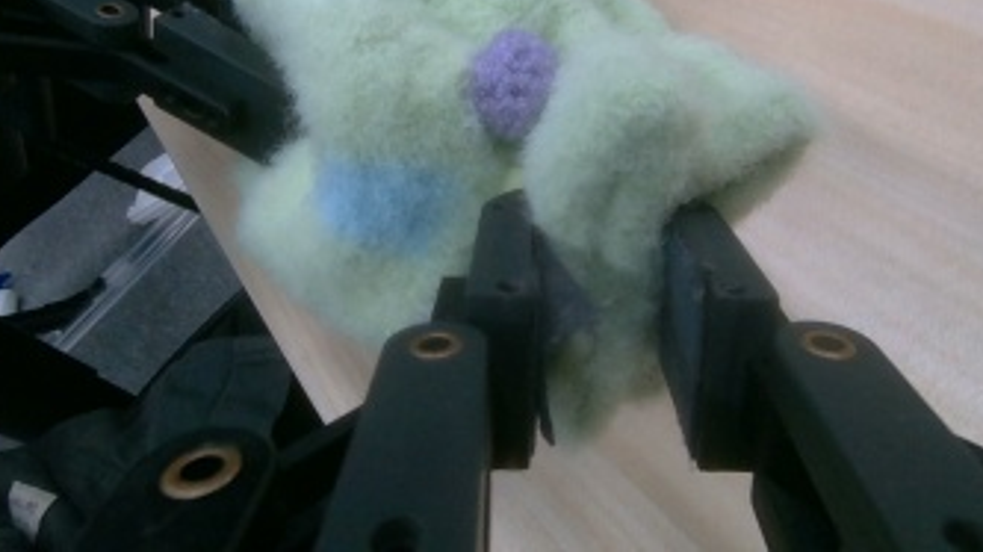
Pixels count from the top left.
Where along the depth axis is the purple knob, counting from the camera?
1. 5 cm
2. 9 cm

2

